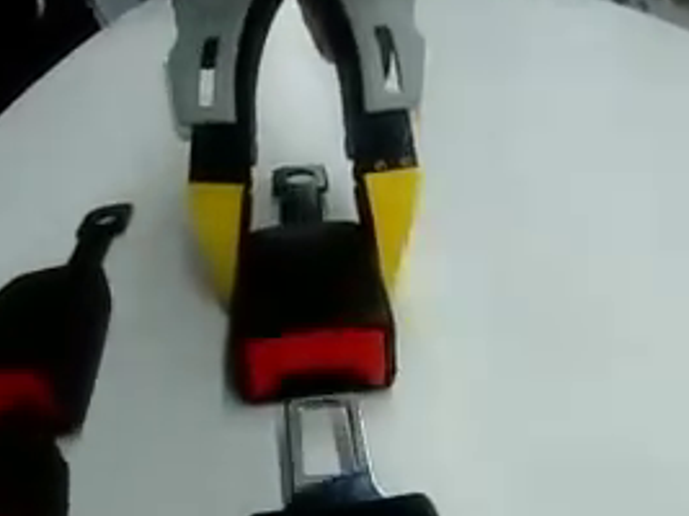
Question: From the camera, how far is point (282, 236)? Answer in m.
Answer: 0.213 meters.

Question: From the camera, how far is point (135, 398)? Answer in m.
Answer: 0.181 meters.

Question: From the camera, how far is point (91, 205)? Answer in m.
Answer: 0.314 meters.

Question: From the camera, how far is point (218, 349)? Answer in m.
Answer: 0.201 meters.

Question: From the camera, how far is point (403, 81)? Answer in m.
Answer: 0.200 meters.

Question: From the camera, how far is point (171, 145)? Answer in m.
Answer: 0.383 meters.

